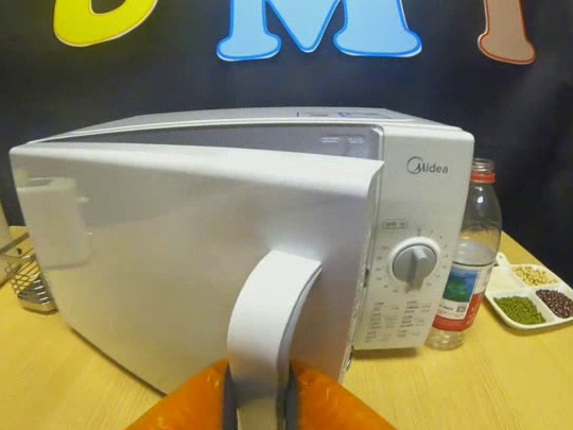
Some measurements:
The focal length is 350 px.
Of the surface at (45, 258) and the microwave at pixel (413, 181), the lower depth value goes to the microwave at pixel (413, 181).
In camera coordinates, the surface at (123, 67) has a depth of 555 millimeters.
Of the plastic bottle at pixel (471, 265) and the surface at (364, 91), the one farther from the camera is the surface at (364, 91).
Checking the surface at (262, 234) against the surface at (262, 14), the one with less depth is the surface at (262, 234).
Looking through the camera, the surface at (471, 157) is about 225 millimeters away.
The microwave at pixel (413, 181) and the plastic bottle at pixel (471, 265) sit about 118 millimeters from each other.
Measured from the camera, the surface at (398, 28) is 490 millimeters away.
